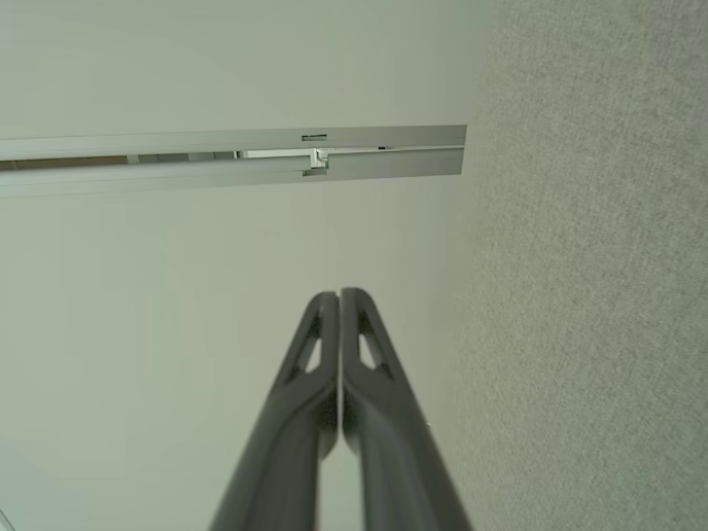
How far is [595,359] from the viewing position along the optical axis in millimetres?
231

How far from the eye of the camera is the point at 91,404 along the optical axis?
906 millimetres

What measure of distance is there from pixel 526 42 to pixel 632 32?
97mm

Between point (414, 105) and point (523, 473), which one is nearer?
point (523, 473)

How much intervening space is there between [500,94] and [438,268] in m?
0.53

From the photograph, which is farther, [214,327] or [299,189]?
[214,327]

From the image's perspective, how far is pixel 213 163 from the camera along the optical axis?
71.0 cm

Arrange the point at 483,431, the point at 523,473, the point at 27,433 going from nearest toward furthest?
the point at 523,473 → the point at 483,431 → the point at 27,433

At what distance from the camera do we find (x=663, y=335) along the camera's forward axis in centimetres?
18.9

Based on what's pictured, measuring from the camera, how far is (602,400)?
0.743ft

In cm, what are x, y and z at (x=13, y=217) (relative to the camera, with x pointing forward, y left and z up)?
(69.6, 48.7, 6.9)

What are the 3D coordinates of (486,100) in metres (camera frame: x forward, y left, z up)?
(0.357, -0.092, 0.114)

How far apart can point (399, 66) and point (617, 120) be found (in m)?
0.51

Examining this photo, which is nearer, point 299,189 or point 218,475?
point 299,189

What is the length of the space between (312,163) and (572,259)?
53.3 cm

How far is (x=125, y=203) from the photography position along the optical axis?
71.8 centimetres

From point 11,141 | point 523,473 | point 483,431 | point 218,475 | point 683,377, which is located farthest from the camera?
point 218,475

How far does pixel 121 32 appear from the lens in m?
0.61

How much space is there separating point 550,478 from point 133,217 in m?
0.65

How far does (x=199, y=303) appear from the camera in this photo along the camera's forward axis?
32.62 inches

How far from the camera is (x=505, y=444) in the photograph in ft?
1.08

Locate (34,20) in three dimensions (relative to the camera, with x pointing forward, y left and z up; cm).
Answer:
(58.6, 38.7, 29.9)

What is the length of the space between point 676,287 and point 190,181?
64.5 centimetres
